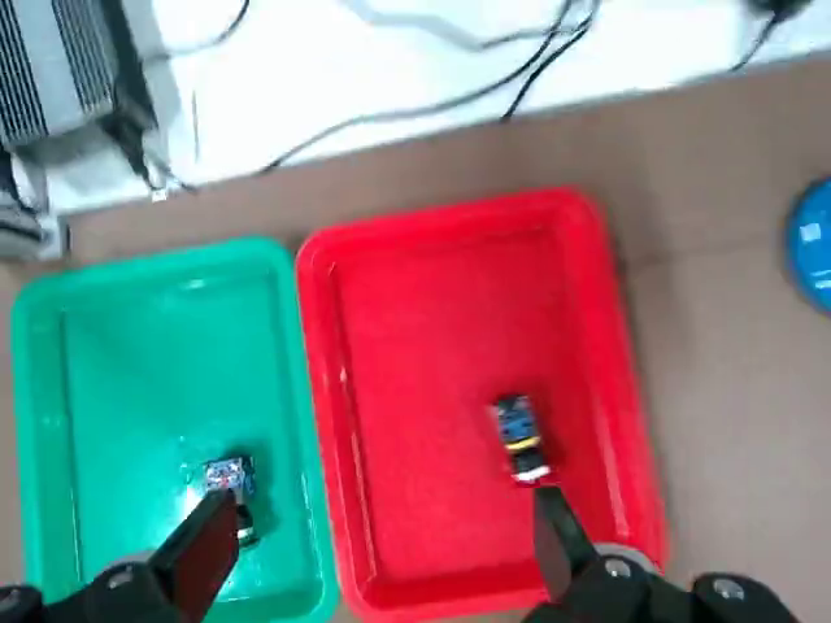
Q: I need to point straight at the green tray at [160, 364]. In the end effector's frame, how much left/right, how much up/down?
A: 23.0 cm left; 2.7 cm down
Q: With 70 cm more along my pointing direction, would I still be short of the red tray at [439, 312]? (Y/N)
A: N
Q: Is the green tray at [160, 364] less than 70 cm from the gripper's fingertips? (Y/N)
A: Y
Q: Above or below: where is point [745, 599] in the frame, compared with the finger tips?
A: below
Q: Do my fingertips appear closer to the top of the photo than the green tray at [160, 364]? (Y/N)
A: N
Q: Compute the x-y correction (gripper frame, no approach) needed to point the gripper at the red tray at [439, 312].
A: 2.7 cm right; 2.1 cm up
